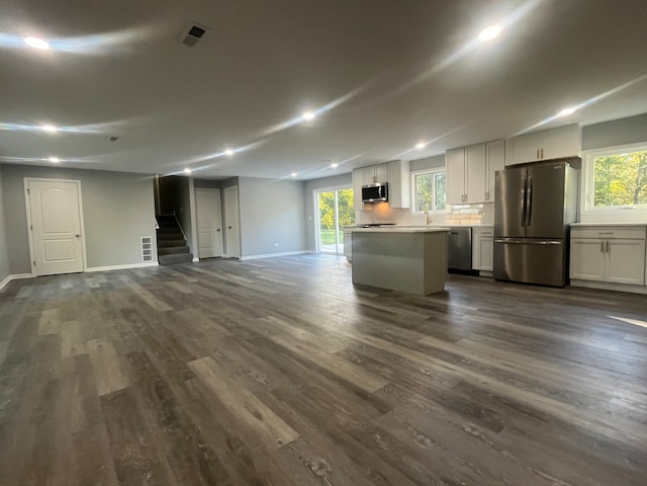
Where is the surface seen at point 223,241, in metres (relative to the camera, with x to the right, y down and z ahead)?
(-3.24, -0.05, 10.11)

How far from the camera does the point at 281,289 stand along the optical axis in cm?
516

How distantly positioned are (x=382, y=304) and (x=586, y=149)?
4.19 meters

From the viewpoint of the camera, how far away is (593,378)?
2.14 m

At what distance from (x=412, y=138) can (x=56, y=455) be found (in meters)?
5.54

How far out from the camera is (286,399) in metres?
2.00

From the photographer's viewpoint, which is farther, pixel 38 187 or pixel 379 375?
pixel 38 187

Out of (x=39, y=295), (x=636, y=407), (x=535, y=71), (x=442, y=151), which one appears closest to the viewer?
(x=636, y=407)

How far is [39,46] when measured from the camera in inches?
90.4

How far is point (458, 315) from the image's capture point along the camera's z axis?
3564 millimetres

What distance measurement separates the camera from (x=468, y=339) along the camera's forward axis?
286 cm

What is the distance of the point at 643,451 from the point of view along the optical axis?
148cm

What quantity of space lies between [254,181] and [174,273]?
3.72 meters

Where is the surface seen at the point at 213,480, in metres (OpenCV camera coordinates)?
(-0.48, 1.05, 1.37)

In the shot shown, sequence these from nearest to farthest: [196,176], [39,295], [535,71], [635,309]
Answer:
[535,71] → [635,309] → [39,295] → [196,176]

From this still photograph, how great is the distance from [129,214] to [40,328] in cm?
527

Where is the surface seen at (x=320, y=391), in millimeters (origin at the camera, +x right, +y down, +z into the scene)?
(-17, 992, 2084)

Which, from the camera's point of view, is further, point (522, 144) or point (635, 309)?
point (522, 144)

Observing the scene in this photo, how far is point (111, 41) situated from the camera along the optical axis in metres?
2.28

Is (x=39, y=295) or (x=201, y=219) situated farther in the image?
(x=201, y=219)

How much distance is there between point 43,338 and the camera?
10.4 ft

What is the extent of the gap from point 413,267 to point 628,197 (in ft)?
11.3

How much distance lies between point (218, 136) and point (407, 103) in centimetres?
292
